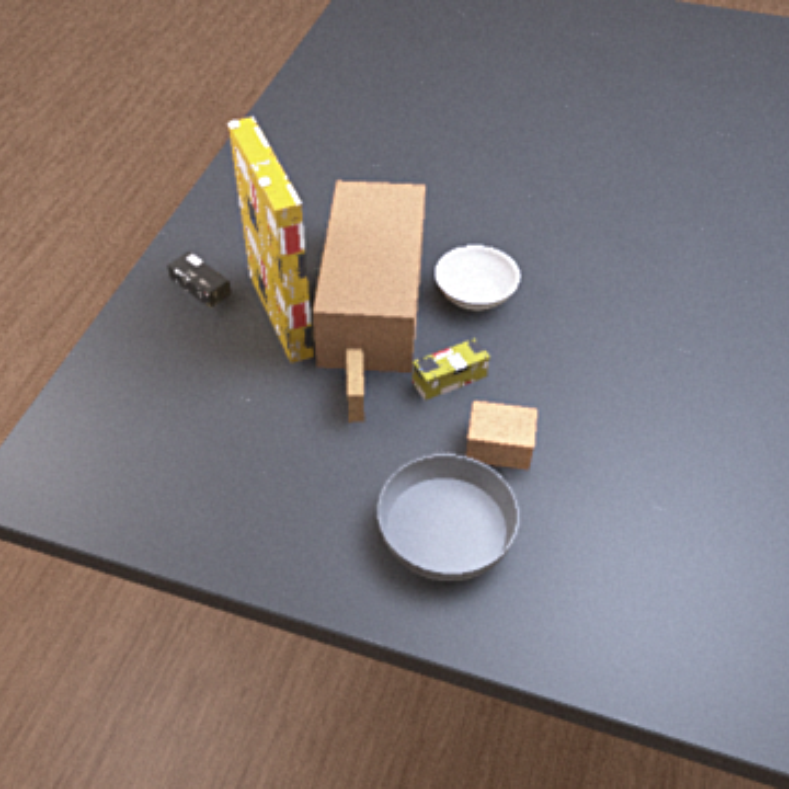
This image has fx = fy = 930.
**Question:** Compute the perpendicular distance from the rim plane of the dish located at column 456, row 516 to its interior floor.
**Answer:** 2.7 centimeters.

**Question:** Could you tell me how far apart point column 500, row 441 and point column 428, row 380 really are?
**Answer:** 10.2 centimeters.

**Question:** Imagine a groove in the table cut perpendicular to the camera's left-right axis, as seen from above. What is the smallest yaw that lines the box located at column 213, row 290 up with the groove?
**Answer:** 49 degrees.

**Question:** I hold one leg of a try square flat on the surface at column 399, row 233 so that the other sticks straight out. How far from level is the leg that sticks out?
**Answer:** 90 degrees.

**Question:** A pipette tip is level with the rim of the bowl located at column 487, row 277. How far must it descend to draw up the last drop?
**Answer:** 2.8 centimeters.

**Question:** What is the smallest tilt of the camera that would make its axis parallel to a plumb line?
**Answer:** 40 degrees.

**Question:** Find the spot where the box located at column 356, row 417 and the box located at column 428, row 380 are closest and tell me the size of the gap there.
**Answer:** 5.1 centimeters.

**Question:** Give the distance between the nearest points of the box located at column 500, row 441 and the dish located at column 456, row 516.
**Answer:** 1.7 centimeters.

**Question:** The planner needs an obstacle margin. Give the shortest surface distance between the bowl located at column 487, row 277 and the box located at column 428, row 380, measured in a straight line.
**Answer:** 5.1 centimeters.

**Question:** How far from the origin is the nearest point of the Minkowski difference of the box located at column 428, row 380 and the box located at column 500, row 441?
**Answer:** 4.6 centimeters.

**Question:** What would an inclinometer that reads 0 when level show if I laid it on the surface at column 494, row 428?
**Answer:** 1 degree.

